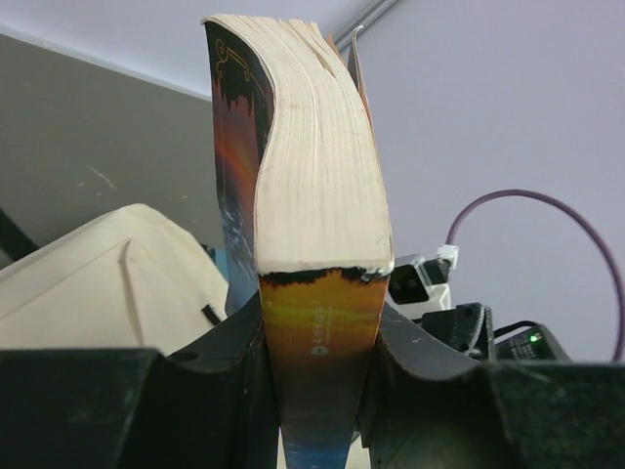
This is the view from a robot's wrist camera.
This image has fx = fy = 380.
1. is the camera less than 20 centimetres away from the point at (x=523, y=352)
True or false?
false
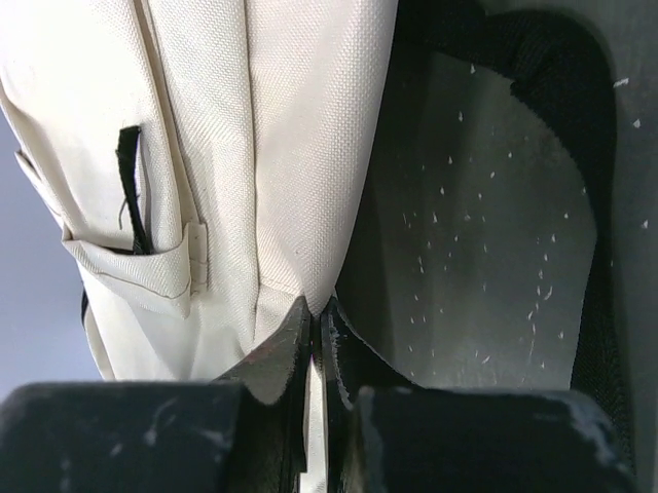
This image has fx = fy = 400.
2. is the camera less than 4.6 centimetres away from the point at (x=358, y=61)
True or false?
false
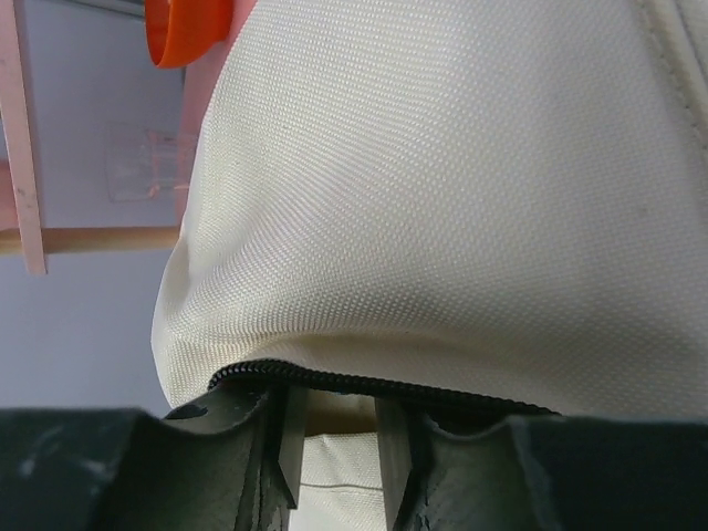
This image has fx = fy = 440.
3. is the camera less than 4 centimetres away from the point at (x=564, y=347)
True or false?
false
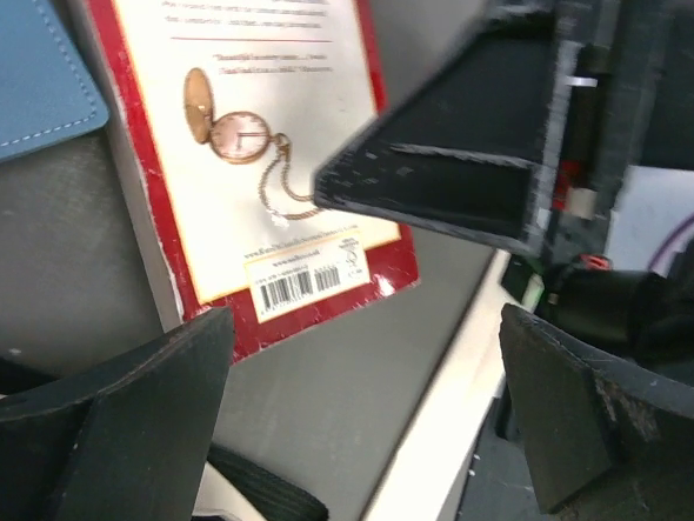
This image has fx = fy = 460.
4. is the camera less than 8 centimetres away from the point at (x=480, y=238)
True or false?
false
